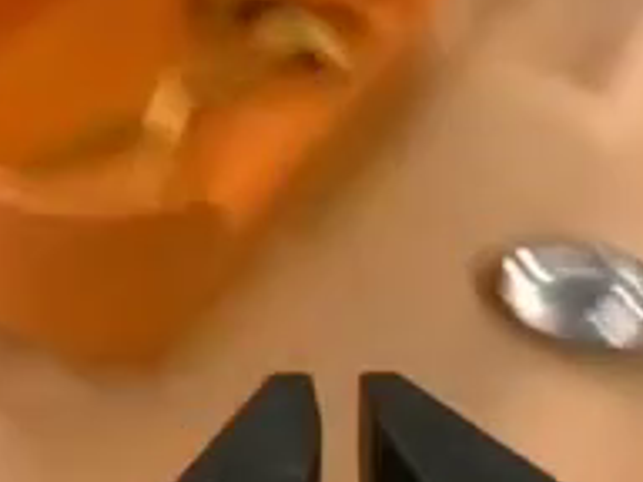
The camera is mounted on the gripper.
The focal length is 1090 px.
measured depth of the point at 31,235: 0.227 meters
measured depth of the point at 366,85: 0.299 meters
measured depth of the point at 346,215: 0.323 meters
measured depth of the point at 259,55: 0.356 meters
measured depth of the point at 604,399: 0.285 meters
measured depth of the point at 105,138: 0.332 meters
